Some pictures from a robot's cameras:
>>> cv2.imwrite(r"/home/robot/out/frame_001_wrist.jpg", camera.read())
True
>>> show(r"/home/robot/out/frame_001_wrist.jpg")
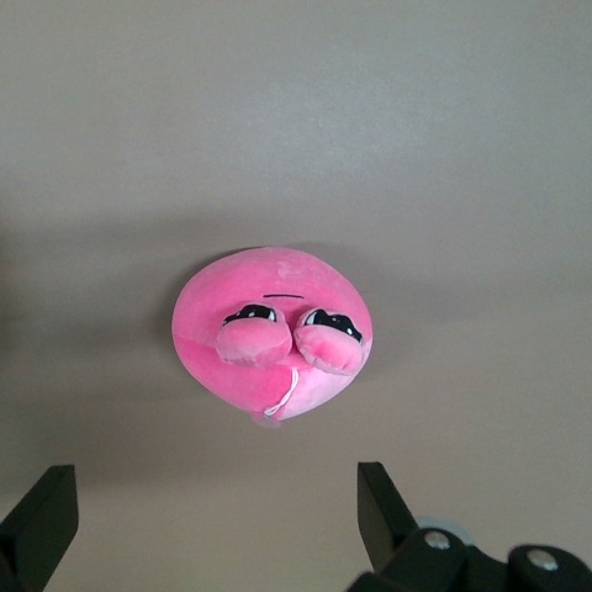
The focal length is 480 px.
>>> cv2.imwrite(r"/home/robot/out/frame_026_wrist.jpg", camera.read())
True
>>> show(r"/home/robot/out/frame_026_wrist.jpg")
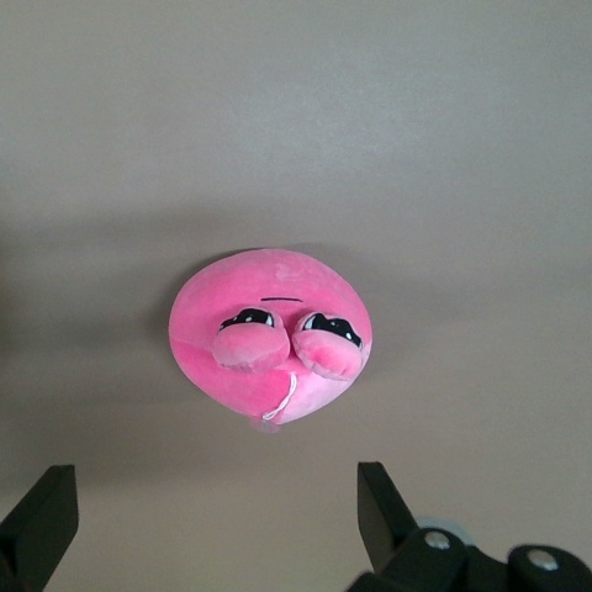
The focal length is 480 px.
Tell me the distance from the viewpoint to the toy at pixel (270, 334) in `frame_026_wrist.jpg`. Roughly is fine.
13 inches

